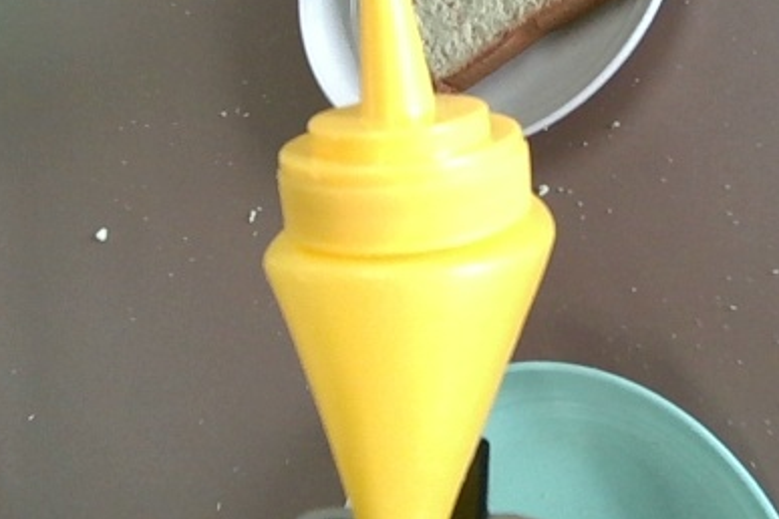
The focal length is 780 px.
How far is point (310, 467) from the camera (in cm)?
37.7
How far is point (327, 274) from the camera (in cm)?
10.7
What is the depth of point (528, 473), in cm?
31.7
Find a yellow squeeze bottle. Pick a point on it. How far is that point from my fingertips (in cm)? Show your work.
Where the fingertips would meet: pixel (445, 486), depth ~ 16.4 cm
Yellow squeeze bottle: pixel (403, 264), depth ~ 10.7 cm
Forward = object depth - fingertip depth = 10.7 - 16.4 = -5.7 cm
Right of the fingertips ~ -0.2 cm
Down from the fingertips ~ -5.1 cm
Distance = sqrt(forward**2 + right**2 + down**2) = sqrt((-5.7)**2 + (-0.2)**2 + (-5.1)**2) = 7.7 cm
